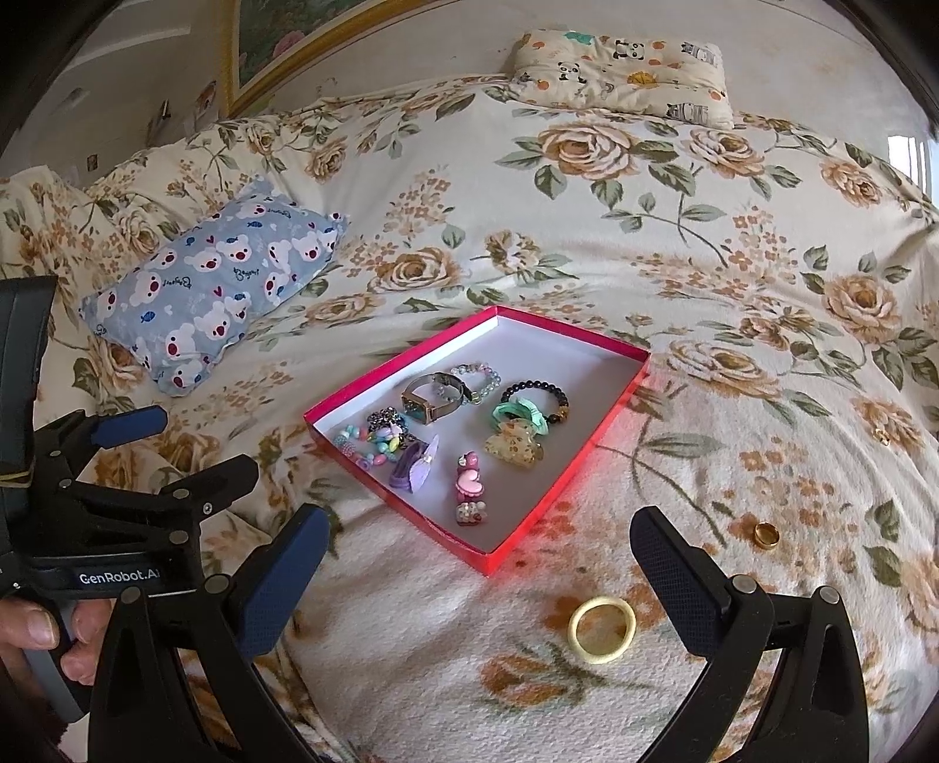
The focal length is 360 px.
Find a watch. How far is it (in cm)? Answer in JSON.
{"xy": [418, 406], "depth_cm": 31.3}
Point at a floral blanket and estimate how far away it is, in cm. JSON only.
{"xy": [767, 255], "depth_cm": 42.3}
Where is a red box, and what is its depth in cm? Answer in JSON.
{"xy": [598, 369], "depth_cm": 37.4}
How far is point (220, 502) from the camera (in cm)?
11.5
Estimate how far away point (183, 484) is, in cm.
10.5
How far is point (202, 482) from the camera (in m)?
0.112
